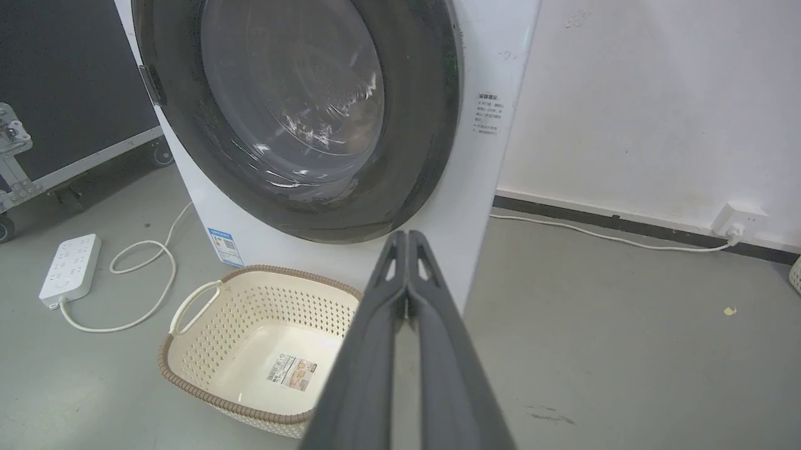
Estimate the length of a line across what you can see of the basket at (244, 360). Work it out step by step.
Real span ≈ 25.2 cm
Edges: (223, 412), (283, 268)
Span in pixels = √((283 − 223)² + (412 − 268)²) = 156 px
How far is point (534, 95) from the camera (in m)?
0.815
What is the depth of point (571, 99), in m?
0.789
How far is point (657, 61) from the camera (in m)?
0.684
